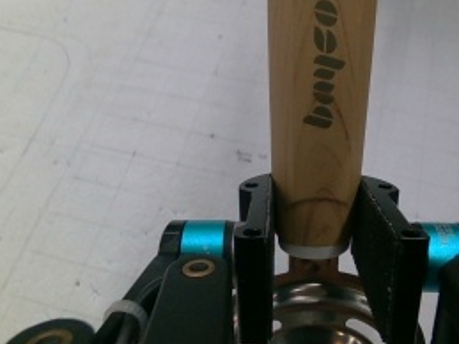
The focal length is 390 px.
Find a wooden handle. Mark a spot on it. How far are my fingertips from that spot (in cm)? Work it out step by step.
Where the fingertips would meet: pixel (311, 215), depth ≈ 11.4 cm
Wooden handle: pixel (321, 7), depth ≈ 7.6 cm
Ahead = object depth - fingertip depth = 7.6 - 11.4 = -3.8 cm
Right of the fingertips ≈ -0.1 cm
Down from the fingertips ≈ -4.3 cm
Total distance = √(ahead² + right² + down²) = √((-3.8)² + (-0.1)² + (-4.3)²) = 5.7 cm
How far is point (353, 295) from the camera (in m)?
0.098
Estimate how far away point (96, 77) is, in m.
0.218
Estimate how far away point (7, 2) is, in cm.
24.3
